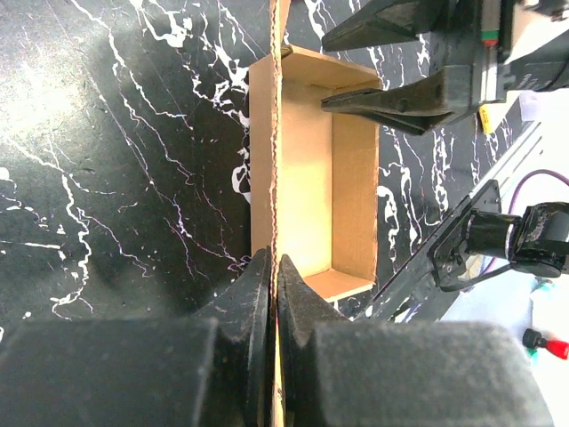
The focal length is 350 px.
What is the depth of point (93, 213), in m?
0.216
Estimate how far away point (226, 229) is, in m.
0.274
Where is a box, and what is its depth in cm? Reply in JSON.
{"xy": [318, 164], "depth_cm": 31.6}
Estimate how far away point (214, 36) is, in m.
0.249
